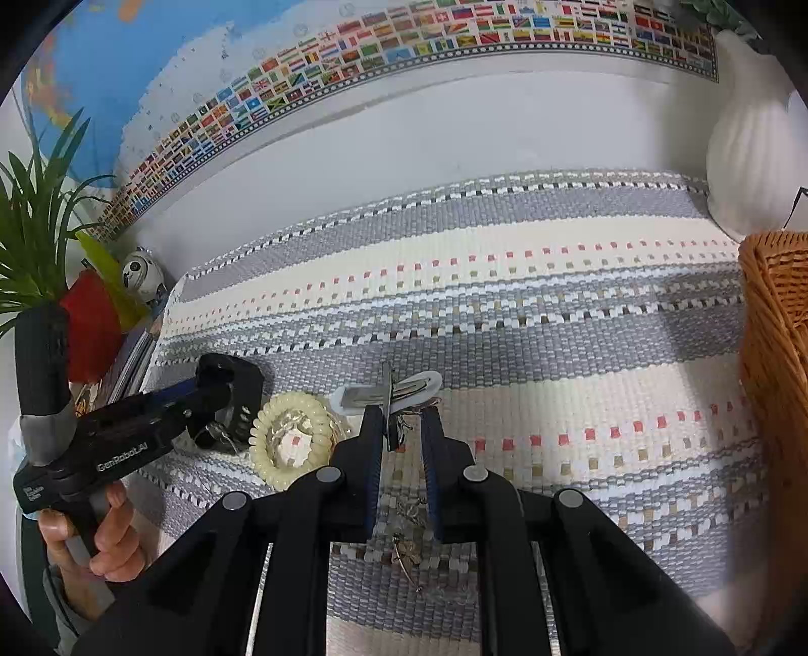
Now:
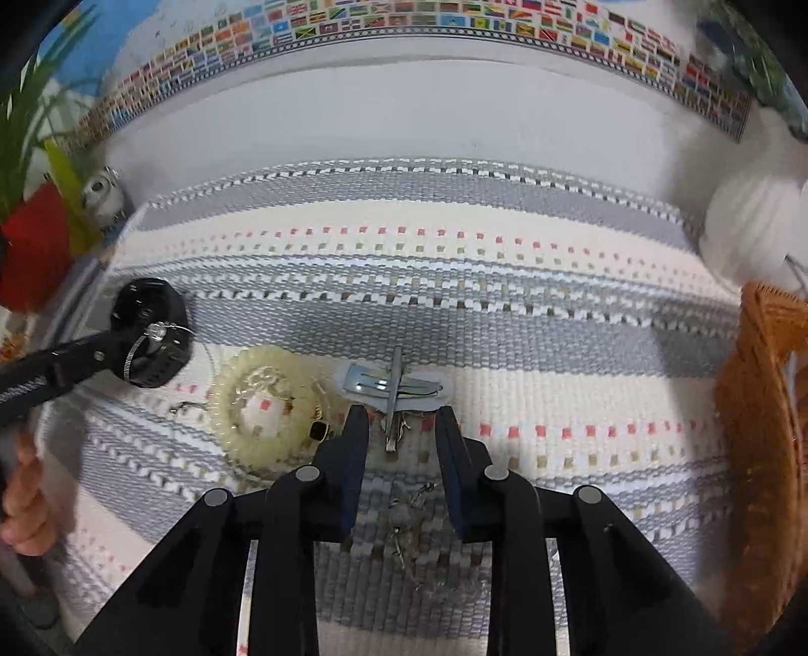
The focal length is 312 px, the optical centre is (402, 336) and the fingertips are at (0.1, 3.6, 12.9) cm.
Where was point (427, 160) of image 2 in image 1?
[418, 193]
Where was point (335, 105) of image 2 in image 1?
[322, 163]
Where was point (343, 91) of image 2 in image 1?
[324, 149]
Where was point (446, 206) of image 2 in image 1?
[438, 235]
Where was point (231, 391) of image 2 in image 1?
[268, 432]
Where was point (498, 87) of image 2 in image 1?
[459, 106]
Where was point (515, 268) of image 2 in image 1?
[508, 282]
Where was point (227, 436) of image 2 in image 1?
[264, 467]
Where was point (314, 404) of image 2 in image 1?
[331, 438]
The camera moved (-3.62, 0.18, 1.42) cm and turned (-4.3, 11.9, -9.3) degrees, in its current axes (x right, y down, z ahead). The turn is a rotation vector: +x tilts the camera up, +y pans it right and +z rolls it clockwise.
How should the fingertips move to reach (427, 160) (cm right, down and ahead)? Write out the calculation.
Match in image 1: (418, 193)
Lens distortion: significant, but it mostly cancels in the depth
Corrected for the turn = (418, 193) rotated by (4.3, -11.9, 9.3) degrees = (378, 162)
Disparity in x = 378 - 427 = -49 px
Pixels from centre = 378 - 402 = -24 px
Depth = (focal length · move right - pixels from centre · move ahead) / disparity = (312 · (-3.62) - (-24) · 1.42) / (-49) = (-1129.44 - (-34.08)) / (-49) = -1095.36 / (-49) = 22.4 cm
Right of the camera ≈ 2.0 cm
Down from the camera ≈ -14.3 cm
From the fingertips = (right, down, depth) - fingertips = (2.0, -14.3, 22.4) - (0.1, 3.6, 12.9) = (1.9, -17.9, 9.5) cm
Between the fingers? no
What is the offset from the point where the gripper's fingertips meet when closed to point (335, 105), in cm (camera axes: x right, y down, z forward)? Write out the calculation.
Match in image 1: (322, 163)
Lens distortion: too large to triangulate
Depth by eye ≈ 20.4 cm
Right of the camera ≈ -5.6 cm
Down from the camera ≈ -19.4 cm
From the fingertips = (right, down, depth) - fingertips = (-5.6, -19.4, 20.4) - (0.1, 3.6, 12.9) = (-5.7, -23.0, 7.5) cm
Between the fingers? no
